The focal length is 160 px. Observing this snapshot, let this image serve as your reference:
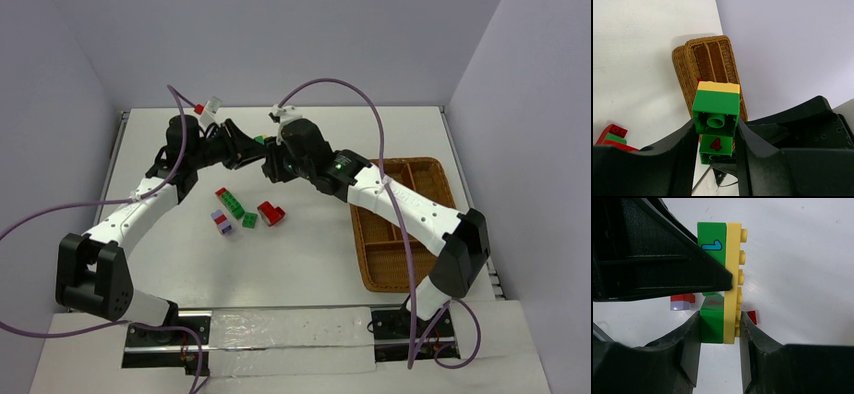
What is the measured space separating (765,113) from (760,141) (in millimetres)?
767

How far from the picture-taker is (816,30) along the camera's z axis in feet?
1.98

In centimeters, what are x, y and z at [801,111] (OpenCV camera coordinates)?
(8.0, 1.3, 16.2)

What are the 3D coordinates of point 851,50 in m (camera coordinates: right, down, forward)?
(0.475, -0.177, 0.582)

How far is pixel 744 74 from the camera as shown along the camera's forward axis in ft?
2.59

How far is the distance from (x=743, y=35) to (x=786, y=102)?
0.37m

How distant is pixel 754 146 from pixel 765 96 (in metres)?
0.74

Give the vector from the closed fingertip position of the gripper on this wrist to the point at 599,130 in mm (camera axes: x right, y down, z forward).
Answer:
(-210, 37, 127)

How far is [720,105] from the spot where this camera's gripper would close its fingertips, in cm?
4.6

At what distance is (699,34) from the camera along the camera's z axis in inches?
22.24

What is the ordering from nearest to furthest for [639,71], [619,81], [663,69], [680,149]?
[680,149], [619,81], [639,71], [663,69]

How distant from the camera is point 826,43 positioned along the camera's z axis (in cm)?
60.6

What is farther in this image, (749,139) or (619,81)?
(619,81)

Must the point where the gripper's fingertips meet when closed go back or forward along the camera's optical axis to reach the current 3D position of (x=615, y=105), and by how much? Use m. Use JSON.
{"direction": "forward", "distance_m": 0.152}

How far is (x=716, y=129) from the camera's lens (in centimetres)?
12.5

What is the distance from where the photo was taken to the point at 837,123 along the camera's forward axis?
0.15 metres

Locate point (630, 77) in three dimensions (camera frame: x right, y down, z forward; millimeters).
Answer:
(-194, -46, 331)

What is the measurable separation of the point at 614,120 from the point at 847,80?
2.546 ft

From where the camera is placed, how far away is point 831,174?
0.03m

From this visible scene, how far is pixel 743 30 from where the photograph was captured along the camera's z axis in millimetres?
713

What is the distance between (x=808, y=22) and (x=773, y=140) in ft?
1.96

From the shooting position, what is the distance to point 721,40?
60.6 centimetres

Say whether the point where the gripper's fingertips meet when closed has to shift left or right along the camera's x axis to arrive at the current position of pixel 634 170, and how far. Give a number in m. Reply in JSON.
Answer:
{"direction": "left", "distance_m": 0.020}

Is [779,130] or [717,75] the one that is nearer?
[779,130]

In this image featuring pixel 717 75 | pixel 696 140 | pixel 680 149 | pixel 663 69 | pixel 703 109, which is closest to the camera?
pixel 680 149

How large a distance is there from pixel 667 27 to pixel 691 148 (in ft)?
1.37
